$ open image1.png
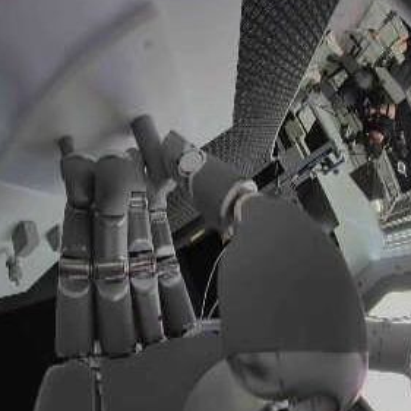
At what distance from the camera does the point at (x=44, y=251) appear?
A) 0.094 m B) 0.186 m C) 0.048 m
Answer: B
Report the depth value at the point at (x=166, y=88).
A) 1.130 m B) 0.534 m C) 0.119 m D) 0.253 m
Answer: C
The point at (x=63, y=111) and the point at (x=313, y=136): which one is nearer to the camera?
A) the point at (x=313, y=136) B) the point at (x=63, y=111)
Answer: B
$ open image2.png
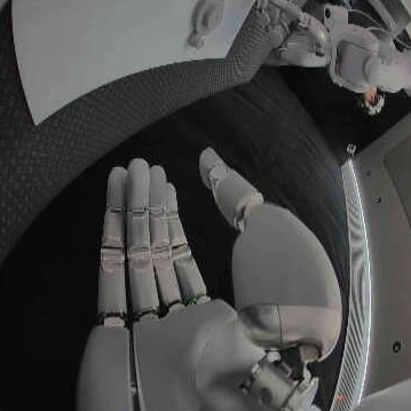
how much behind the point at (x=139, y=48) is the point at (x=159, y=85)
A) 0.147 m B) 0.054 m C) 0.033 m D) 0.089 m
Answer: D
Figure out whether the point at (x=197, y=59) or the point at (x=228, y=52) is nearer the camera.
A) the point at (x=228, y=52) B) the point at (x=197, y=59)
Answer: B
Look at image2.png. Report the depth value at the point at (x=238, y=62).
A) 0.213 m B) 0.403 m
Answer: B
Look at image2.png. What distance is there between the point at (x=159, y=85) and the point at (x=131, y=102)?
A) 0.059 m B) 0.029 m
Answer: A
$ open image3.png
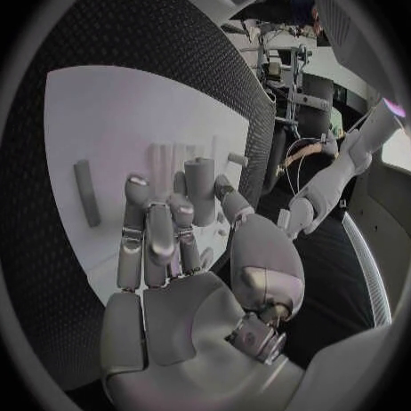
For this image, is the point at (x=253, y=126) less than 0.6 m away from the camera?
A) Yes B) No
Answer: A
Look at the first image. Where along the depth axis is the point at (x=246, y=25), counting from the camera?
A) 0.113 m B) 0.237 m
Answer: A
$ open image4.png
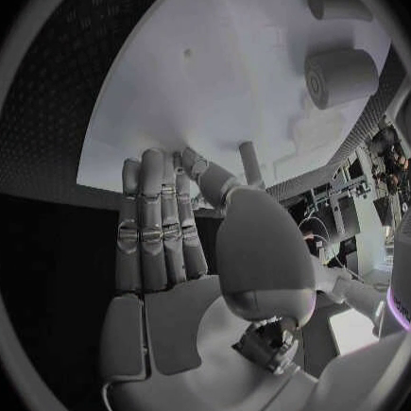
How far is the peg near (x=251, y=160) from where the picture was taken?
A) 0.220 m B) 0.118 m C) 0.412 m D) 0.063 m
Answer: B
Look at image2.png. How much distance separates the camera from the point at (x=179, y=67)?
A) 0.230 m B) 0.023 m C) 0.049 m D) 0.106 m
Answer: A
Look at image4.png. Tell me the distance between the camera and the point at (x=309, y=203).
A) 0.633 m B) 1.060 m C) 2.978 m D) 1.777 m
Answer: B
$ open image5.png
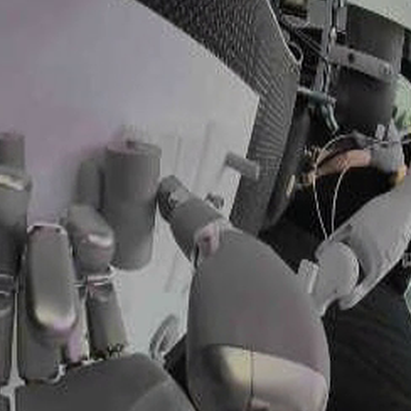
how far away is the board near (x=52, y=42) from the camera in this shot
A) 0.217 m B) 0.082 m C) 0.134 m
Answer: B
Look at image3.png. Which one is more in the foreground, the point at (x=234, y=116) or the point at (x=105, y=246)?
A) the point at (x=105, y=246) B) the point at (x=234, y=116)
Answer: A
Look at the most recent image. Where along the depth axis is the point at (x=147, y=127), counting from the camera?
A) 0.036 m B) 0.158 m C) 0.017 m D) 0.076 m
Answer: B
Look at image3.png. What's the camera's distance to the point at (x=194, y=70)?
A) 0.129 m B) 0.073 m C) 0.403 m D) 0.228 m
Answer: A
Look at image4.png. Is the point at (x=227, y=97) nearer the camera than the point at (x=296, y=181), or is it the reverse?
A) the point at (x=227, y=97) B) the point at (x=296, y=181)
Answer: A
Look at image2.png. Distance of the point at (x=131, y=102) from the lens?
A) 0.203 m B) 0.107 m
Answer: A
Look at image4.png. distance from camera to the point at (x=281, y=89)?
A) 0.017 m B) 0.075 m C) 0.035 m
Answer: B
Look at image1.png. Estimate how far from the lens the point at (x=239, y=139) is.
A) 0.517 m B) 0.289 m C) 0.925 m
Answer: B
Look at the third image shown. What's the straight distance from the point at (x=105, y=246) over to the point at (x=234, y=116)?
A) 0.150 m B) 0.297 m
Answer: B
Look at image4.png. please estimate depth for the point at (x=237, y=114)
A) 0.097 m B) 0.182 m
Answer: A
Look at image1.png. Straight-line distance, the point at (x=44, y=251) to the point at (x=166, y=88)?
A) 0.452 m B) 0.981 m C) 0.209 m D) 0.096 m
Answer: C
